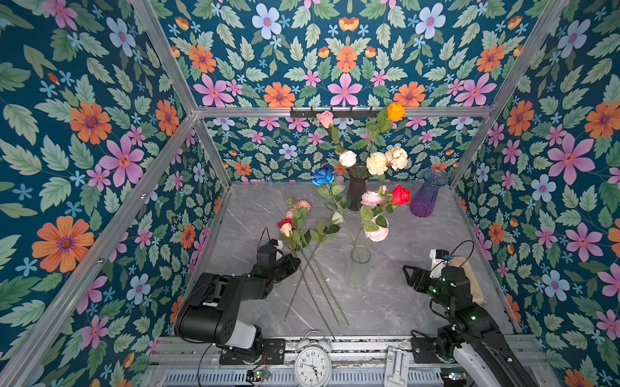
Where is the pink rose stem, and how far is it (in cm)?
(325, 118), 84.5 cm
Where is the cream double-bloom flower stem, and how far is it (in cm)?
(378, 163), 77.6 cm
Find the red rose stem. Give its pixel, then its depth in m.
(401, 195), 0.595 m
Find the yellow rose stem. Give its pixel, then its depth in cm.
(395, 111), 86.1 cm
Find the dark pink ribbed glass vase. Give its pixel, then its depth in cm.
(357, 174), 93.0 cm
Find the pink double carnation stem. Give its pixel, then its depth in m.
(375, 226), 0.640 m
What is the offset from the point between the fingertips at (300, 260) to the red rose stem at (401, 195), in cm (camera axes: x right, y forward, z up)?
29.5, -34.4, 24.3
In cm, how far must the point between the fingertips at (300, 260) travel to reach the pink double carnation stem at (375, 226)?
41.6
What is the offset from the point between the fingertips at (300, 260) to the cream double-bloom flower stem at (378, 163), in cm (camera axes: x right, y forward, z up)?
27.6, -16.3, 35.8
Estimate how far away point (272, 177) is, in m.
1.24
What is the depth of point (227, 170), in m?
1.19
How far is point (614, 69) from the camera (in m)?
0.57
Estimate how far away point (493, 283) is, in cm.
94.3
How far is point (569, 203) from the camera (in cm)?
67.1
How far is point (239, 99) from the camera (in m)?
0.92
